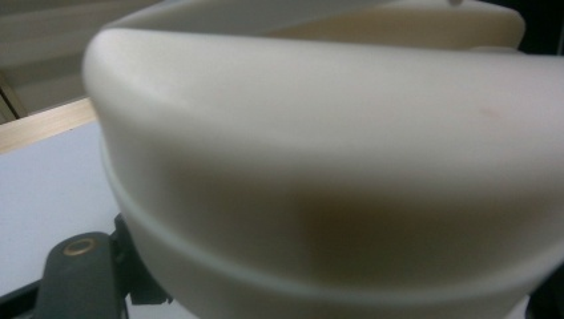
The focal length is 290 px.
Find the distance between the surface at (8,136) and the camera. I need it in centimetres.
26.4 centimetres.
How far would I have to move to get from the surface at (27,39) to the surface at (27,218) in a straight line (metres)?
1.257 metres.
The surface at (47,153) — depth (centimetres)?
21.2 centimetres.
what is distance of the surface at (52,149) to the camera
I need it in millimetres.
216 millimetres.
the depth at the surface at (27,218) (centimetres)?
16.5 centimetres.
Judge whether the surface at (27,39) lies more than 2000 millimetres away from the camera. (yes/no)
No.
